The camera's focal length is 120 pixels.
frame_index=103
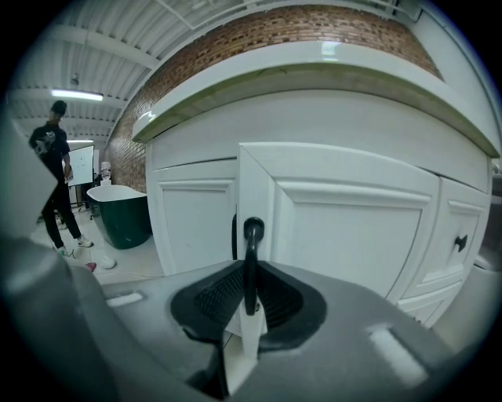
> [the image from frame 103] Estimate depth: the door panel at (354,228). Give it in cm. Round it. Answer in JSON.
{"value_cm": 11}
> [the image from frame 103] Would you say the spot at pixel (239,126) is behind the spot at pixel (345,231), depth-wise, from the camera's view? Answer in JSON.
{"value": true}
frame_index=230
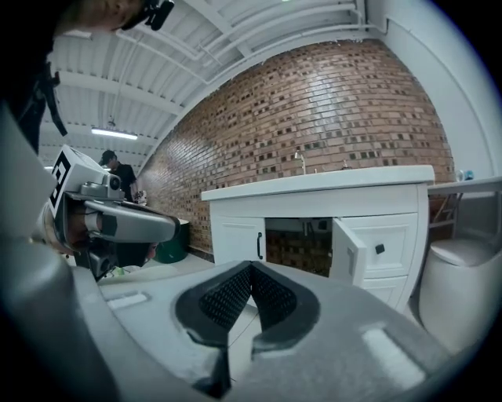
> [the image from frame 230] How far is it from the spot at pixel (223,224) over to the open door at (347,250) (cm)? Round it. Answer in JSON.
{"value_cm": 55}
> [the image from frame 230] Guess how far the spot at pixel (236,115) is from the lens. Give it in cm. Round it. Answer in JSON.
{"value_cm": 116}
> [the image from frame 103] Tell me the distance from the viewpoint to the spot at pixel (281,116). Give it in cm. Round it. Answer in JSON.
{"value_cm": 13}
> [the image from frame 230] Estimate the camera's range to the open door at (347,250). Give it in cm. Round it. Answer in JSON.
{"value_cm": 17}
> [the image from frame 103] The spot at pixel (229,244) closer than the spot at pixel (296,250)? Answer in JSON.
{"value": false}
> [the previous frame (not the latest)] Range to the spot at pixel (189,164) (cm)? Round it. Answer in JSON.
{"value_cm": 20}
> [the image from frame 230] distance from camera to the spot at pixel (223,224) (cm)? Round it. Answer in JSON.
{"value_cm": 61}
